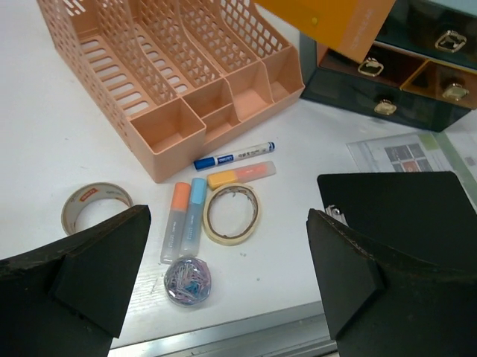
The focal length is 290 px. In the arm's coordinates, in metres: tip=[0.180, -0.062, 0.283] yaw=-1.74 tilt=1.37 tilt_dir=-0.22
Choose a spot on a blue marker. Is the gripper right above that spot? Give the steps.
Blue marker: pixel (265, 148)
Where the gripper would land: (189, 282)
Gap right in the image: about 0.112 m
Gap up in the image: about 0.228 m
Image right, in the arm's axes = (cos(yaw), sin(yaw)) = (cos(-1.74), sin(-1.74)) = (-0.168, -0.986)
Image up, in the arm's axes = (-sin(yaw), cos(yaw)) = (0.986, -0.168)
Move = gap right * image right + gap up * image up = 0.112 * (-0.168, -0.986) + 0.228 * (0.986, -0.168) = (0.206, -0.149) m
New position = tip + move = (0.180, -0.062) + (0.206, -0.149) = (0.386, -0.211) m
Distance to move = sqrt(0.206^2 + (-0.149)^2) = 0.254 m
Lined up (within 0.02 m)? 0.254 >= 0.02, so no
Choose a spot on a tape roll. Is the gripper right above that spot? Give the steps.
Tape roll: pixel (246, 190)
Where the gripper would land: (189, 282)
Gap right in the image: about 0.078 m
Gap up in the image: about 0.146 m
Image right, in the arm's axes = (cos(yaw), sin(yaw)) = (cos(-1.74), sin(-1.74)) = (-0.168, -0.986)
Image up, in the arm's axes = (-sin(yaw), cos(yaw)) = (0.986, -0.168)
Move = gap right * image right + gap up * image up = 0.078 * (-0.168, -0.986) + 0.146 * (0.986, -0.168) = (0.131, -0.101) m
New position = tip + move = (0.180, -0.062) + (0.131, -0.101) = (0.311, -0.163) m
Distance to move = sqrt(0.131^2 + (-0.101)^2) = 0.165 m
Lined up (within 0.02 m)? 0.165 >= 0.02, so no
